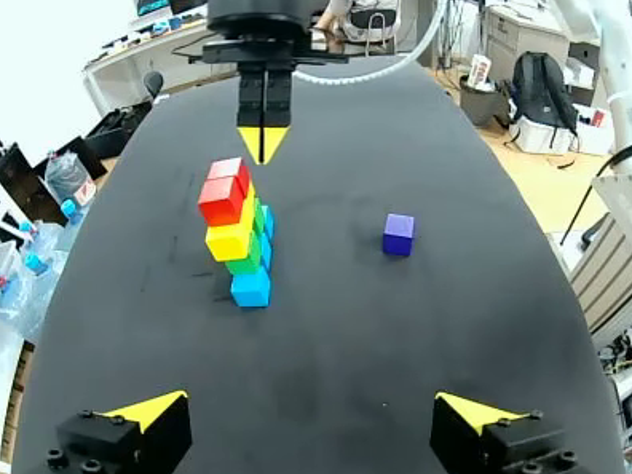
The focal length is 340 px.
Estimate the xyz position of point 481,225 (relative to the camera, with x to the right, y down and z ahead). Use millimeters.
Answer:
(197, -17, 369)

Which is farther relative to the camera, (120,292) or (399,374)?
(120,292)

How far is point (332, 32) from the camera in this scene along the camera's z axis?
6.745 ft

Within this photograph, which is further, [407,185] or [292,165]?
[292,165]

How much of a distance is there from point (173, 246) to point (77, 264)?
0.593 ft

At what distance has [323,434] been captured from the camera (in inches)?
9.48

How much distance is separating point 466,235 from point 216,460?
34.9cm

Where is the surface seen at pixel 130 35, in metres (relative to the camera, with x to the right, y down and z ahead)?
(-1.550, -1.779, 2.178)

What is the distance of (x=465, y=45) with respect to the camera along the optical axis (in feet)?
7.488

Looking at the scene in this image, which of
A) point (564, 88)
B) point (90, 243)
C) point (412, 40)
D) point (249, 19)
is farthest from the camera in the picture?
point (412, 40)

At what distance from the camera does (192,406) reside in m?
0.268

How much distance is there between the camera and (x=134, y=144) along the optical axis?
2.115ft

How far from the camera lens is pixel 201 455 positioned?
0.235 metres

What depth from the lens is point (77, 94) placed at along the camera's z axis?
7.155 ft

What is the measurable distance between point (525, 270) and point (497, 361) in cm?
11.8

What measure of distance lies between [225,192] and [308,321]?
0.471 ft

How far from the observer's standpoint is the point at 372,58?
30.36 inches

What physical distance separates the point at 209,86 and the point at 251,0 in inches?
27.39

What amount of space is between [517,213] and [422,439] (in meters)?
0.301

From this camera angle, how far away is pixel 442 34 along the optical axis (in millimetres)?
2316

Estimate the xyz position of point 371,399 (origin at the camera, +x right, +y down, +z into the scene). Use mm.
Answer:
(47, 136, 257)

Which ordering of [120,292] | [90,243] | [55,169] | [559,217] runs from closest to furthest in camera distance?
[120,292], [90,243], [559,217], [55,169]

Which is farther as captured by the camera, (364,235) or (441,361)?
(364,235)
